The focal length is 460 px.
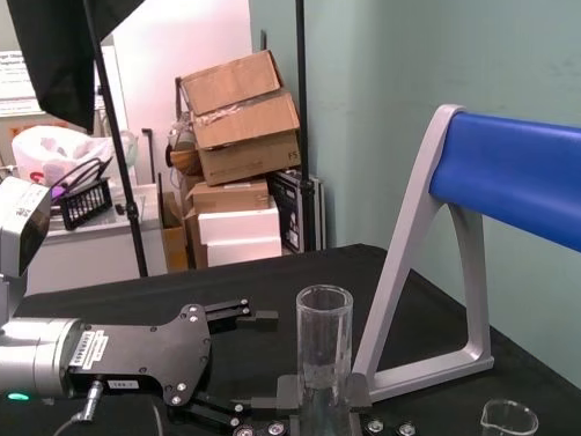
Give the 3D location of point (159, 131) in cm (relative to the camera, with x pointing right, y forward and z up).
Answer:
(-73.5, 257.1, 48.7)

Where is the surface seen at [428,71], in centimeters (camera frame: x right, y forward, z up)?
(31.7, 104.5, 33.7)

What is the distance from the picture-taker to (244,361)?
513mm

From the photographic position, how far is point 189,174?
2196mm

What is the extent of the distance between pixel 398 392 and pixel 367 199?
1.033 metres

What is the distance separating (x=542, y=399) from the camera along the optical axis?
0.430m

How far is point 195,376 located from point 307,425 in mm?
184

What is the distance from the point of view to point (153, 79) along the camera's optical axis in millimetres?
2486

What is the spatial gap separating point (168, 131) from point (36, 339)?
239.0cm

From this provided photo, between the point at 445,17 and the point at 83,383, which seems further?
the point at 445,17

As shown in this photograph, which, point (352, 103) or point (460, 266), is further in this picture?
point (352, 103)

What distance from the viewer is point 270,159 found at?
6.071ft

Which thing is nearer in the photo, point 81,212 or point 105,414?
point 105,414

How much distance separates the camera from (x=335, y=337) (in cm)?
14.5

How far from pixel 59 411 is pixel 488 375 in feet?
1.429

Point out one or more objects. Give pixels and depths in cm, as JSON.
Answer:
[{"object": "test tube", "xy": [324, 338], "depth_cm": 14.5}]

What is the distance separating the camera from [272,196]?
188.5 centimetres

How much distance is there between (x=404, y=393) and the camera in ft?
1.466
